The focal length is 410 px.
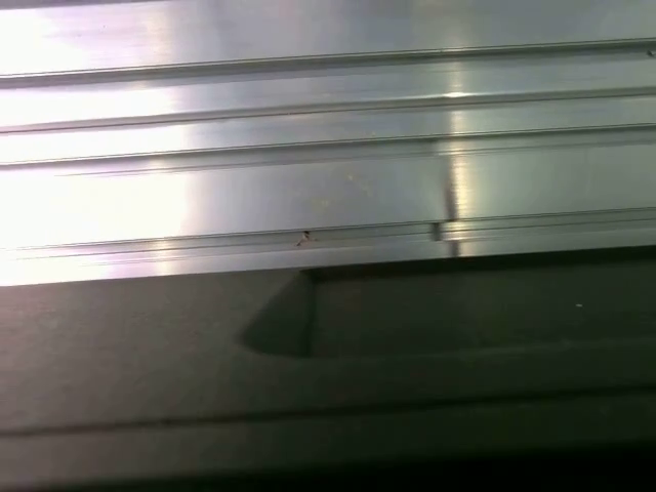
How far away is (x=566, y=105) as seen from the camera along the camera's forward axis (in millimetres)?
186

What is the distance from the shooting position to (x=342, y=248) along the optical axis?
19.5 cm

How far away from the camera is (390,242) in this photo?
194 millimetres

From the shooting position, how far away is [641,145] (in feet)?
0.650

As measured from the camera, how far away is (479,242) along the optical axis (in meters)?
0.193

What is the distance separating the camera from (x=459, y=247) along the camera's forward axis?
0.632ft

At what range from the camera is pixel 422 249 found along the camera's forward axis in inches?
7.60
